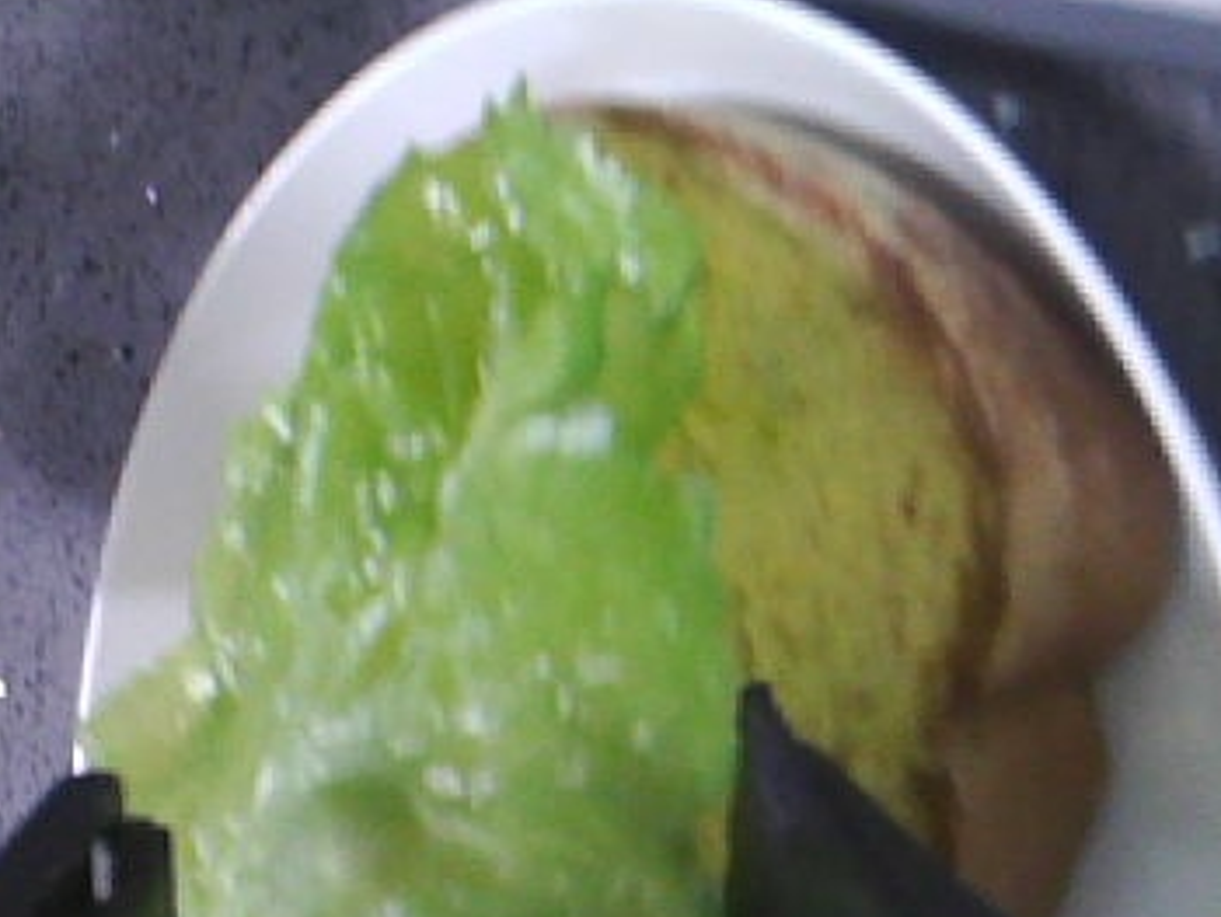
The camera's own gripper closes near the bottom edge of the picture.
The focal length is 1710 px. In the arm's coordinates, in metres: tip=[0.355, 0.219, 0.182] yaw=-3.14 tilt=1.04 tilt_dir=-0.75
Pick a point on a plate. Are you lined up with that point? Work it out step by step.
Plate: pixel (1201, 911)
Where the gripper would land if lowered straight down: (513, 890)
Error right in the image ≈ 0.020 m
Error up in the image ≈ -0.002 m
Image right, in the arm's axes = (cos(yaw), sin(yaw)) = (cos(-3.14), sin(-3.14)) = (-1.000, -0.002)
Image up, in the arm's axes = (-sin(yaw), cos(yaw)) = (0.002, -1.000)
Move = error right × image right + error up × image up = 0.020 × (-1.000, -0.002) + (-0.002) × (0.002, -1.000) = (-0.020, 0.002) m
Target = tip + move = (0.355, 0.219) + (-0.020, 0.002) = (0.335, 0.221) m
Distance to move = √((-0.020)² + 0.002²) = 0.02010 m
Lined up (within 0.02 m)? 0.02010 ≥ 0.02, so no
